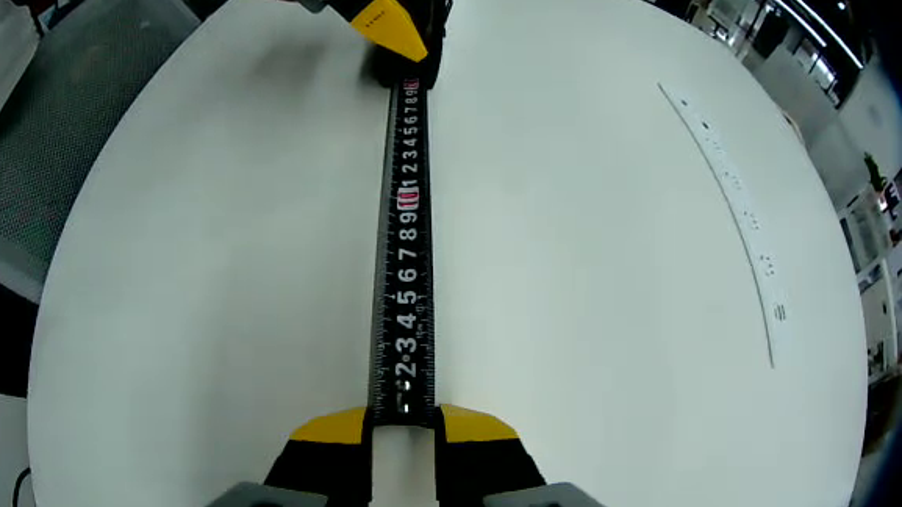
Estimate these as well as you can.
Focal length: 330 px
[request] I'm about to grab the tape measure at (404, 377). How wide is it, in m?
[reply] Roughly 0.023 metres
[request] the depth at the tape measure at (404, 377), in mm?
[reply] Roughly 116 millimetres
